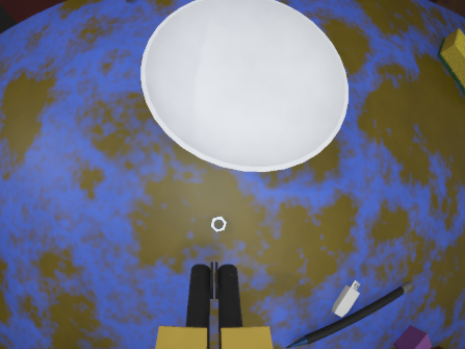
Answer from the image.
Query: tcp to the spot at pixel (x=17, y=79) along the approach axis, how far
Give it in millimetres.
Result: 101mm
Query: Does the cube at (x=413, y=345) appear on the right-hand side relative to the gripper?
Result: yes
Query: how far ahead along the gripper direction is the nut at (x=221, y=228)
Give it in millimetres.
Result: 35mm
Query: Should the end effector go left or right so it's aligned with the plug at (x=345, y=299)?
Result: right
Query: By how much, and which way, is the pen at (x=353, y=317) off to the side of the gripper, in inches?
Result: 4.6in right
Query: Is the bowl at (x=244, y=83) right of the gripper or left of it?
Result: right
